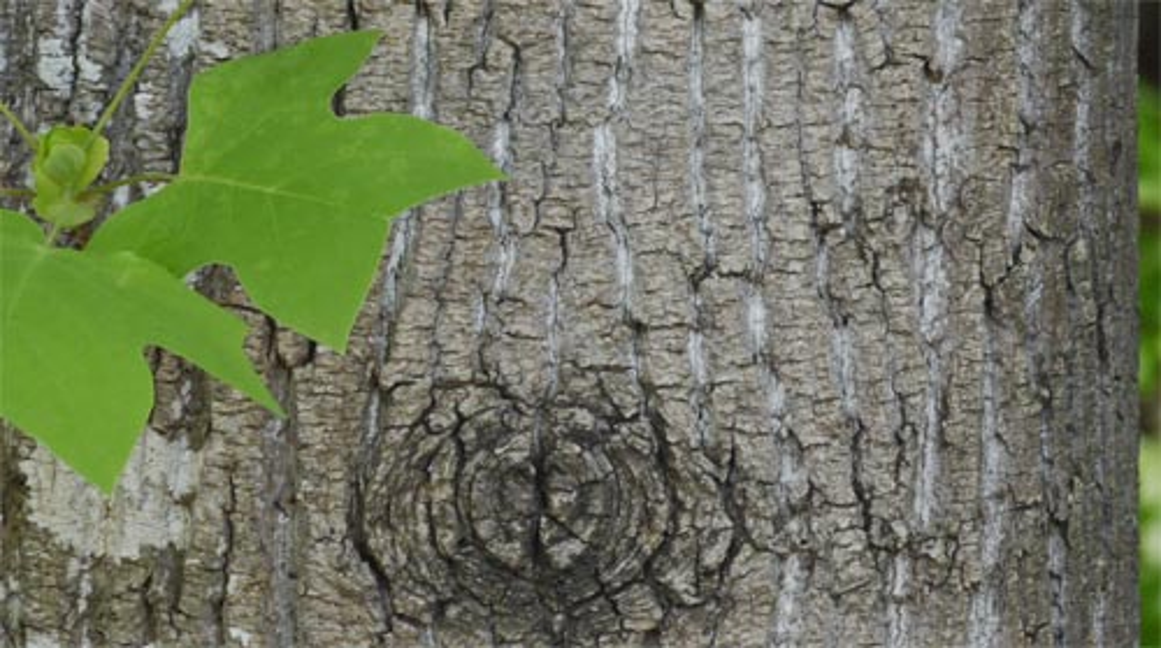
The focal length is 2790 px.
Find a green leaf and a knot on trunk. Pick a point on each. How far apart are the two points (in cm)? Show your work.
Green leaf: at (296, 186), depth ≈ 85.7 cm
Knot on trunk: at (535, 521), depth ≈ 91.0 cm
Gap across the image ≈ 12.9 cm
Depth gap = 91.0 - 85.7 = 5.3 cm
Distance = √(gap across the image² + depth gap²) = √(12.9² + 5.3²) = 13.9 cm
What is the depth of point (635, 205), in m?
0.924
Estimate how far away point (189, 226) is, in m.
0.866
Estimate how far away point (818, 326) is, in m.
0.938
